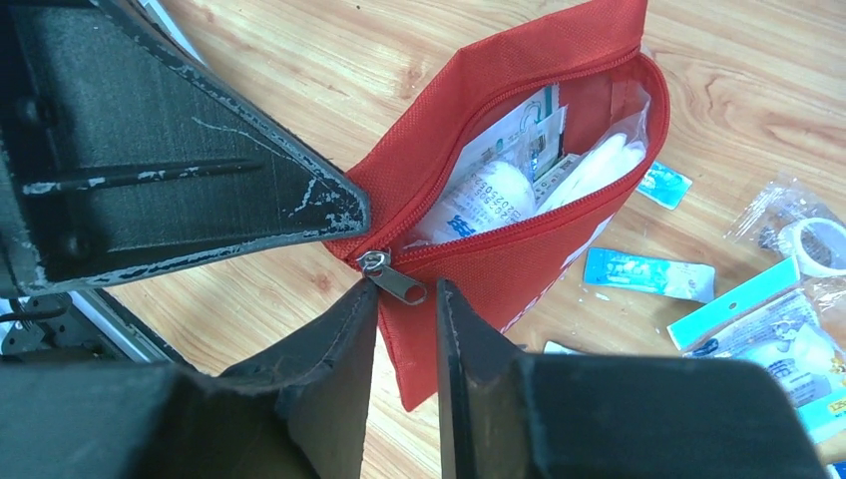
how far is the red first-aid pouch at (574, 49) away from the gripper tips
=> 11.2 cm
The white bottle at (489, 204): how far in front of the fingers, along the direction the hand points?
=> 3.9 cm
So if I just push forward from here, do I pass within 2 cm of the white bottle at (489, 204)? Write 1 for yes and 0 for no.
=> 0
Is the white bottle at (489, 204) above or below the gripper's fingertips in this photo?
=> above
